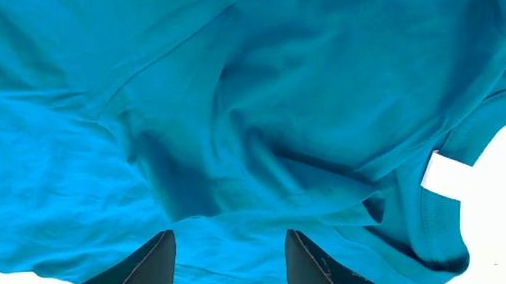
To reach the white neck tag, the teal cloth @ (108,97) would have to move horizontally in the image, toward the right.
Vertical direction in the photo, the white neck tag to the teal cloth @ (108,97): up.
